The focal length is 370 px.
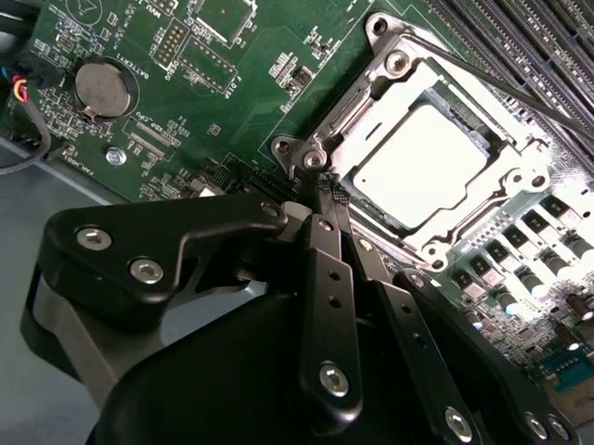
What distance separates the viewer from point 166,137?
0.489 ft

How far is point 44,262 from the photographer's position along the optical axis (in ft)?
0.228

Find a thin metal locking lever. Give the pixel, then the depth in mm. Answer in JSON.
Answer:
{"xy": [482, 79], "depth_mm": 134}

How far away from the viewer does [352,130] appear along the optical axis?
0.139m

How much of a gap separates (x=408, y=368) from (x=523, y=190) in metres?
0.122

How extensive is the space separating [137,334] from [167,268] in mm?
14

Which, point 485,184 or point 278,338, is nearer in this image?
point 278,338

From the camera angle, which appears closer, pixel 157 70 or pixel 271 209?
pixel 271 209

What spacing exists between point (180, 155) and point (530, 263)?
6.74 inches

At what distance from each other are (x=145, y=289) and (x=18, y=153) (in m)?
0.120

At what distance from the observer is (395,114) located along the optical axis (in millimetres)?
136

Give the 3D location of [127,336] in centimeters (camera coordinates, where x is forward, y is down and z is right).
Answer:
(6.9, 2.2, -3.2)

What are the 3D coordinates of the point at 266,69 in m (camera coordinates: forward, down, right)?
(0.136, -0.056, -0.011)

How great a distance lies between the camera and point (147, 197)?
0.163 meters

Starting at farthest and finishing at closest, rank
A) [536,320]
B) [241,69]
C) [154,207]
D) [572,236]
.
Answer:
[536,320] → [572,236] → [241,69] → [154,207]

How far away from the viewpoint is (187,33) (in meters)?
0.130

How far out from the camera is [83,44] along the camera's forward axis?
13.2 centimetres

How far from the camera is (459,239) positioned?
164mm

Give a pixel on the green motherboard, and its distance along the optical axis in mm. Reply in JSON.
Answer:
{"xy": [233, 82], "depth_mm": 138}

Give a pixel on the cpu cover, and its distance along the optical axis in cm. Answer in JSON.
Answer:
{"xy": [487, 235], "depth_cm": 16.9}
